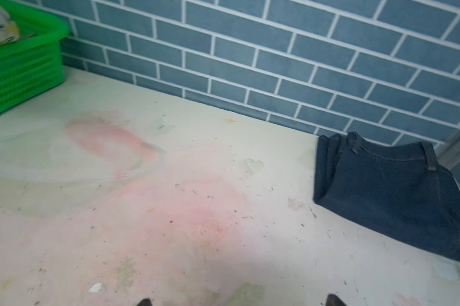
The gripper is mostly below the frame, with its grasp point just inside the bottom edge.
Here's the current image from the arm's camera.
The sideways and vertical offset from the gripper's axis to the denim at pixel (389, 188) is 27.4 centimeters to the right and 9.2 centimeters down.
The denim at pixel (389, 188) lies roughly 40.0 centimeters from the fingertips.
